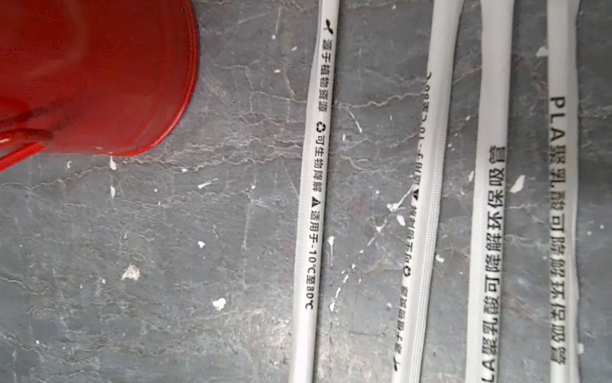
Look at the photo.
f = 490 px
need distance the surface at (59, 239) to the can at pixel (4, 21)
14.5 centimetres
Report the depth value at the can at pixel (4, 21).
15.7 centimetres
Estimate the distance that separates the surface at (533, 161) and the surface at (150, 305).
19.1 centimetres
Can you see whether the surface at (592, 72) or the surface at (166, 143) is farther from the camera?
the surface at (166, 143)
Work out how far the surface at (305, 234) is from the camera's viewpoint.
20.9 centimetres
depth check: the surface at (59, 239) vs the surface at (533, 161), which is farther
the surface at (59, 239)
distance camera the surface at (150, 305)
25.5 centimetres
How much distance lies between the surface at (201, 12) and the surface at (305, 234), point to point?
10.4 centimetres
